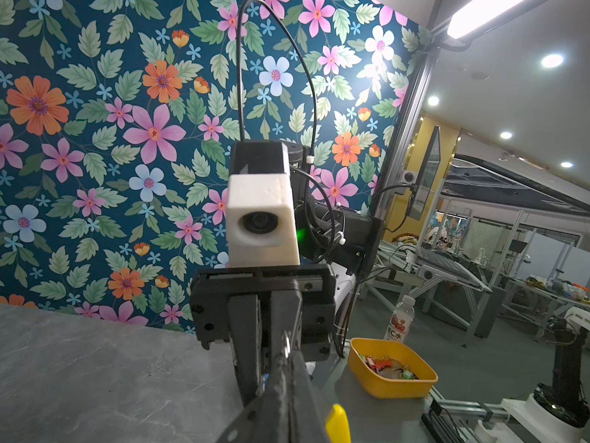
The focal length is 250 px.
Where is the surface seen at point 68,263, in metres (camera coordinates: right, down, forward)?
(-0.590, 0.102, 0.633)

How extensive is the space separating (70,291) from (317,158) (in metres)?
0.745

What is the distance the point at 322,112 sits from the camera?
69.6cm

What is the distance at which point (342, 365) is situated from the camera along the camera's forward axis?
73.4 centimetres

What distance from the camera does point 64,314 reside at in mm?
588

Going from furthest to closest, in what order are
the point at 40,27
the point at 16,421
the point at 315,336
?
the point at 40,27
the point at 16,421
the point at 315,336

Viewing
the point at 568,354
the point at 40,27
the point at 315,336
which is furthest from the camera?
the point at 568,354

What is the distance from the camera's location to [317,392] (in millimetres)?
72

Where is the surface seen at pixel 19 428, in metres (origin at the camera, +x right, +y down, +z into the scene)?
(-0.411, 0.289, 0.357)

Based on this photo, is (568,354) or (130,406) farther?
(568,354)

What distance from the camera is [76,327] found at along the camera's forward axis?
56.1 centimetres

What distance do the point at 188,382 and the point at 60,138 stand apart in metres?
0.608

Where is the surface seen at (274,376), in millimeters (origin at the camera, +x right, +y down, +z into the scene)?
(-7, 47, 81)

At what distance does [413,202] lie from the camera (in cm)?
61.1

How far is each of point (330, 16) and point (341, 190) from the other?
16.75 inches

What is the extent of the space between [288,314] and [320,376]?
2.002ft

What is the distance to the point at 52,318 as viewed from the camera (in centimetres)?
56.5

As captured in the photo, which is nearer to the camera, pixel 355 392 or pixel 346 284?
pixel 346 284

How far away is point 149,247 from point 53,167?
276mm

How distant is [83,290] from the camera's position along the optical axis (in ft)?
2.137

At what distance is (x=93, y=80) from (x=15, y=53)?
6.01 inches

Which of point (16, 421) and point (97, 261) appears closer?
point (16, 421)

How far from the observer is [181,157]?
0.647 metres
